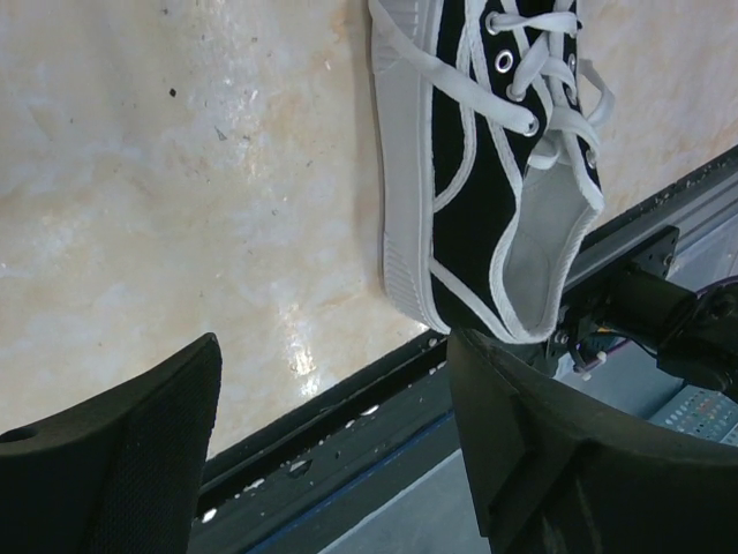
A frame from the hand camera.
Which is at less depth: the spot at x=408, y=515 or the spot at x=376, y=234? spot at x=376, y=234
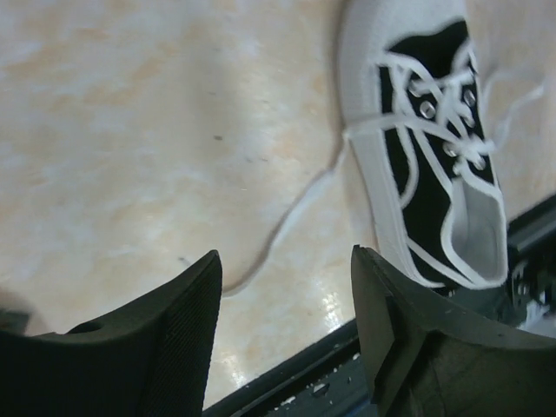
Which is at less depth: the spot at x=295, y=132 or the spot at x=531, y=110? spot at x=295, y=132
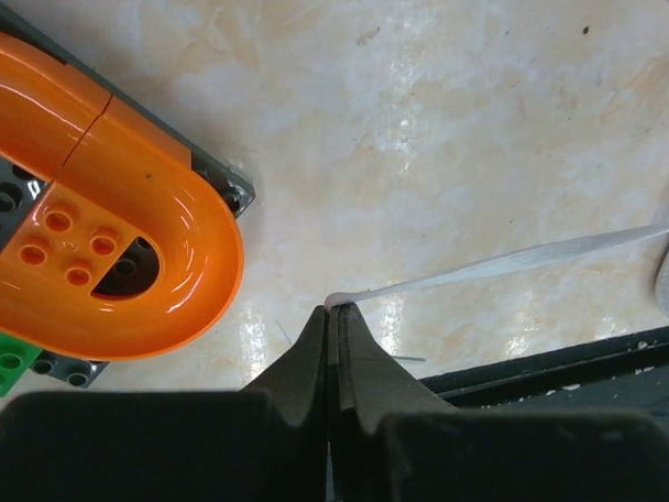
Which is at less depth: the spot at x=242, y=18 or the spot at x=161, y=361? spot at x=242, y=18
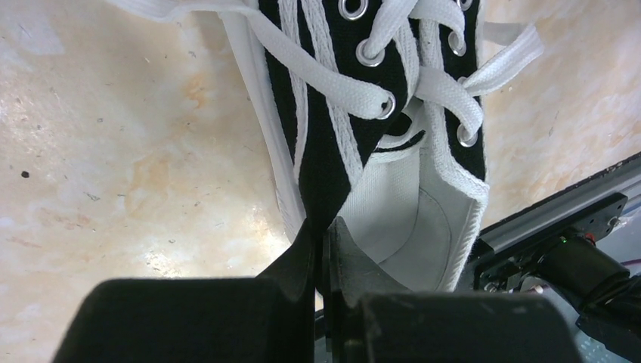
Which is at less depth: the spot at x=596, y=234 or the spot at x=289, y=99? spot at x=289, y=99
